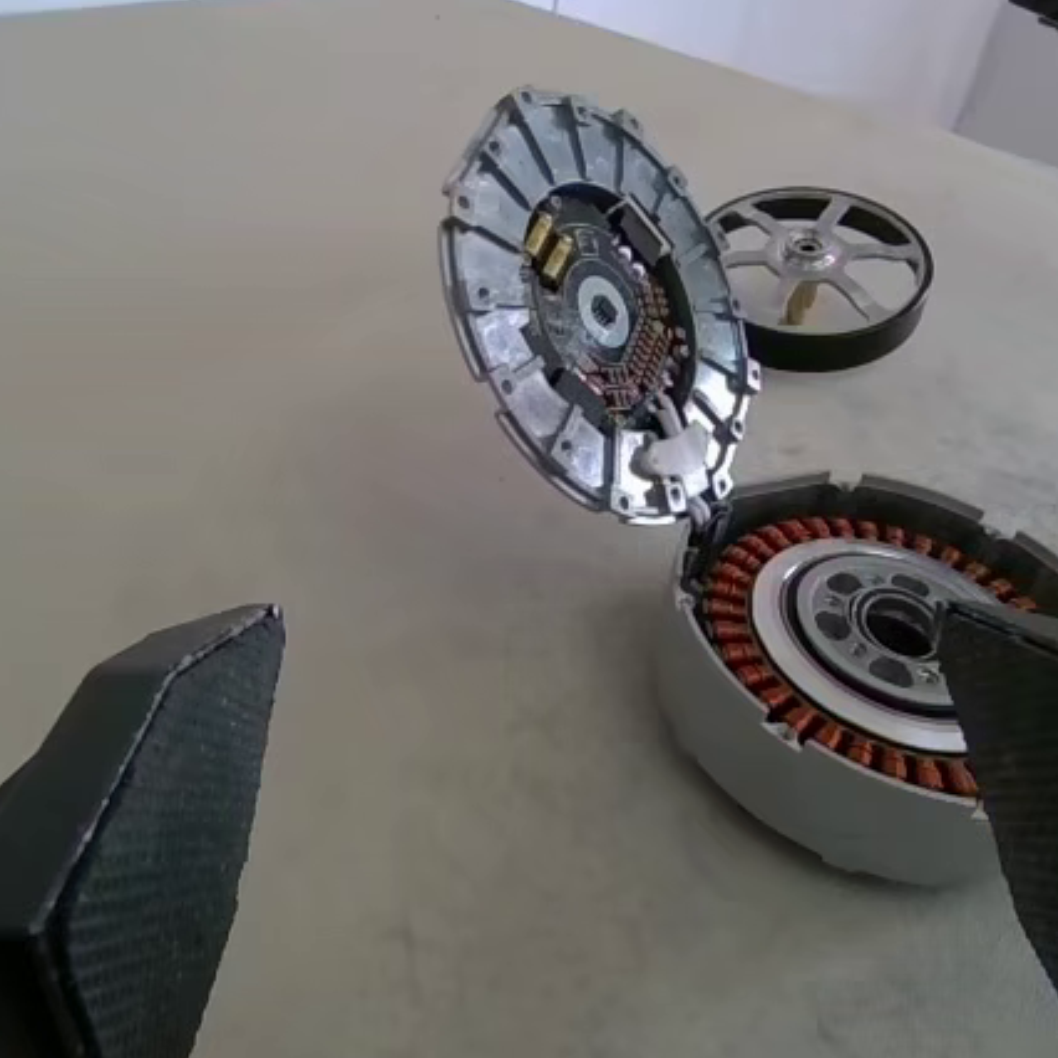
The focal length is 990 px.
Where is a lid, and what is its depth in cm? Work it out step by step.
Pixel: (594, 314)
Opposite edges: (526, 90), (661, 521)
Size in pixels = sqrt((661 - 526)^2 + (521 - 90)^2) = 452 px
Actual size: about 8.4 cm
Distance from the camera = focal length * actual size / size in pixels = 990 * 8.4 / 452 = 18.4 cm
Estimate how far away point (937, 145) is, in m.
0.542
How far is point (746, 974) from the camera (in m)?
0.156
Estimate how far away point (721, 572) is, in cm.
19.7
